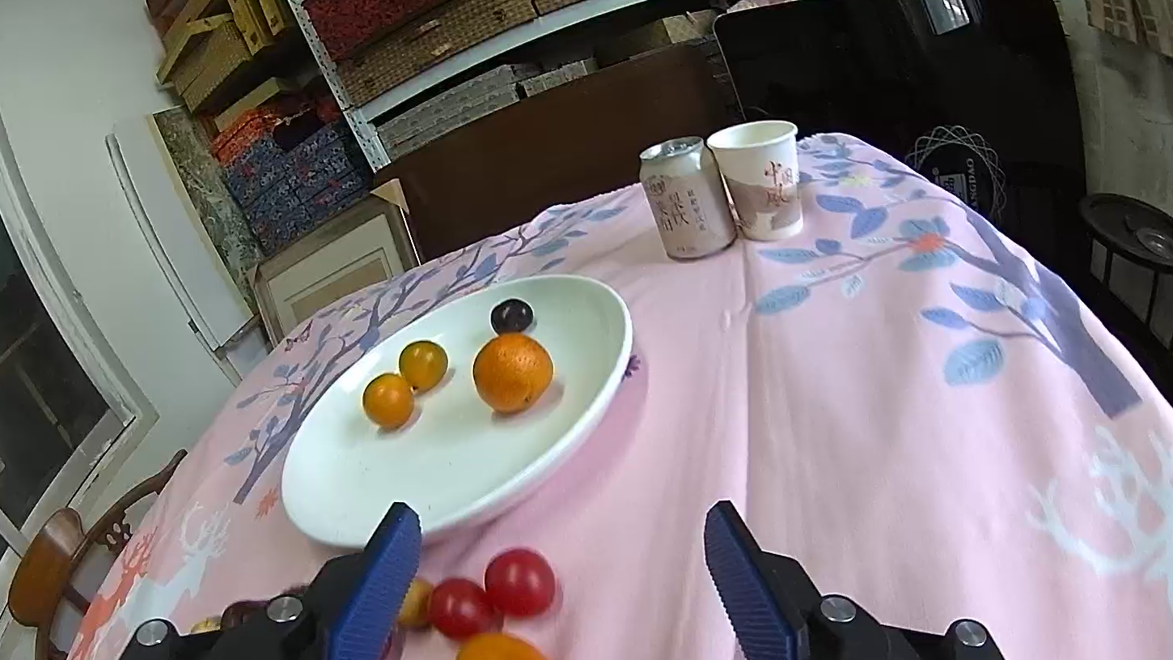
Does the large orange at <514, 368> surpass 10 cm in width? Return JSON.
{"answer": false}
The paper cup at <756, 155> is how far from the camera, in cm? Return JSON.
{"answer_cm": 31.4}
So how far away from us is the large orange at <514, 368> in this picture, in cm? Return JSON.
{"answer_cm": 28.5}
